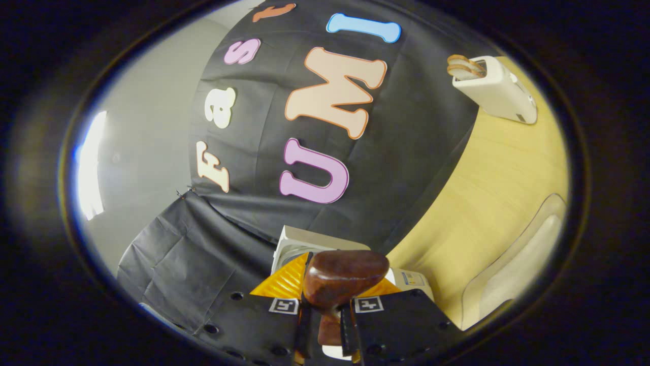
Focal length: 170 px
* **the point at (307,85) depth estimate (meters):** 0.456
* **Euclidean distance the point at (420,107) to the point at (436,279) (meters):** 0.592
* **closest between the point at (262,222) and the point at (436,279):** point at (436,279)
